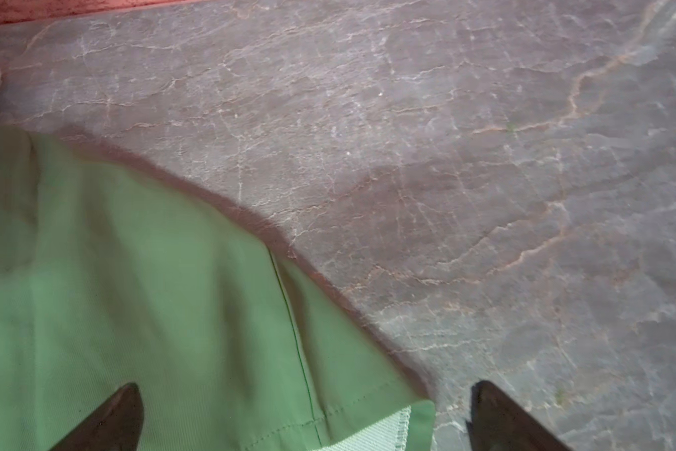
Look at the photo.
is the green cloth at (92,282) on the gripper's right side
No

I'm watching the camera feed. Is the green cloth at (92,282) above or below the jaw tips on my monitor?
Above

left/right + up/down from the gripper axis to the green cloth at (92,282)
Left 13.3 cm / down 4.2 cm

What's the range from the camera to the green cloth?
21.1 cm

